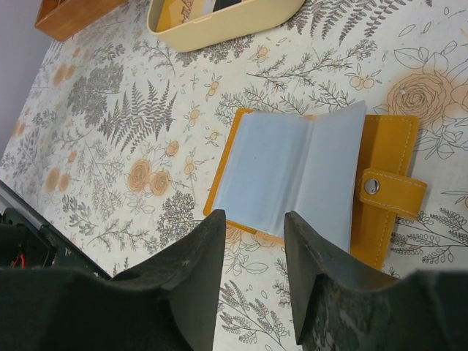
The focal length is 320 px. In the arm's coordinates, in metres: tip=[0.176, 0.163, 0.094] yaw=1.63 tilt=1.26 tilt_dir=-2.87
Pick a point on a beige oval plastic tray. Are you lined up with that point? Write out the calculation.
Beige oval plastic tray: pixel (256, 14)
Going straight down, the gripper lands at: (328, 238)
Gap right in the picture ≈ -0.040 m
Gap up in the picture ≈ 0.199 m
Picture right, in the arm's axes = (cos(yaw), sin(yaw)) = (cos(1.63), sin(1.63)) = (-0.059, 0.998)
Picture up, in the arm's axes = (-sin(yaw), cos(yaw)) = (-0.998, -0.059)
Move = gap right × picture right + gap up × picture up = -0.040 × (-0.059, 0.998) + 0.199 × (-0.998, -0.059) = (-0.196, -0.052) m
New position = tip + move = (0.176, 0.163) + (-0.196, -0.052) = (-0.020, 0.111) m
Length of the move = √((-0.196)² + (-0.052)²) = 0.203 m
Lined up (within 0.02 m)? 0.203 ≥ 0.02, so no
